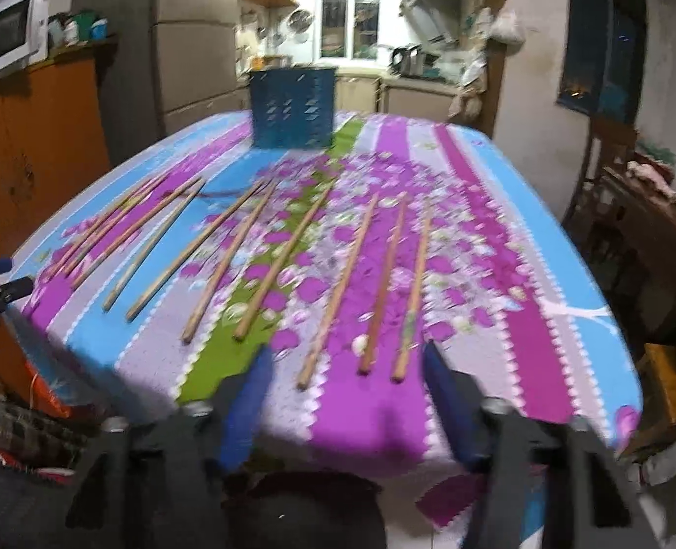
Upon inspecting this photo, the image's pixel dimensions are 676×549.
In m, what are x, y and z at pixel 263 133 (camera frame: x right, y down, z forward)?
(-0.126, -0.237, 0.455)

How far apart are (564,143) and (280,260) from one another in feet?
6.10

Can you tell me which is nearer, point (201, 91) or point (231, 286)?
point (231, 286)

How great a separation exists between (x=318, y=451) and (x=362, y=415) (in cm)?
3.1

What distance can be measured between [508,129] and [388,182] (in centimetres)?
140.0

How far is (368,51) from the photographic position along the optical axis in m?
2.88

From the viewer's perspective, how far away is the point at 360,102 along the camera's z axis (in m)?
2.80

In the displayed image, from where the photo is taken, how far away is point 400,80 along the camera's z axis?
57.46 inches

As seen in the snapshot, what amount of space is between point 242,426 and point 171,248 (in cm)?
23.3

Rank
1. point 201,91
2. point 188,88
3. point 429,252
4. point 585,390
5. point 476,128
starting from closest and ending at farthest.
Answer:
point 585,390 < point 429,252 < point 188,88 < point 201,91 < point 476,128

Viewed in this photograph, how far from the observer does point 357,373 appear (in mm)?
168

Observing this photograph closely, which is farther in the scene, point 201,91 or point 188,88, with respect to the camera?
point 201,91

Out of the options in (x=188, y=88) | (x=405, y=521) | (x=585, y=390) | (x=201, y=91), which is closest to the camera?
(x=405, y=521)

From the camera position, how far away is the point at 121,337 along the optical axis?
177 mm

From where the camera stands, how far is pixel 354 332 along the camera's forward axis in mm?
192

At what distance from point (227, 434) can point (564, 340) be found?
0.23 meters

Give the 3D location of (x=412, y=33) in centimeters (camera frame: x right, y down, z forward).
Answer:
(80.1, -270.8, 249.5)

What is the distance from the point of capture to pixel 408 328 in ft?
0.62

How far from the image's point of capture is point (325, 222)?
0.955ft

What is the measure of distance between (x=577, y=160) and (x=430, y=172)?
1684 mm

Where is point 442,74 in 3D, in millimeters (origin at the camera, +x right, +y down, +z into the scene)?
(854, -1671, 1996)

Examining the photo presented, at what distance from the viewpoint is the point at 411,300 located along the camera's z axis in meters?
0.21

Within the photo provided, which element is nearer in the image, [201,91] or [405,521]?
[405,521]
